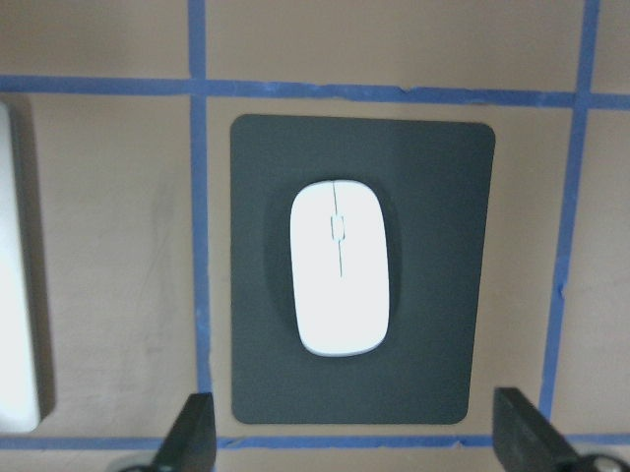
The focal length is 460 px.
Operator: Estimate how far from the lens the point at <149, 225> is.
Robot: 11.3 inches
Operator: What depth does the camera see the point at <351, 87> at?
Robot: 10.9 inches
Operator: Estimate how far the point at <29, 325> lies from the point at <454, 200> in the physical scene.
Robot: 11.0 inches
Operator: The point at <149, 225> and the point at <201, 174>: distance?
Robot: 1.8 inches
Operator: is the point at <201, 174> closer than 20 inches to the camera
Answer yes or no.
Robot: yes
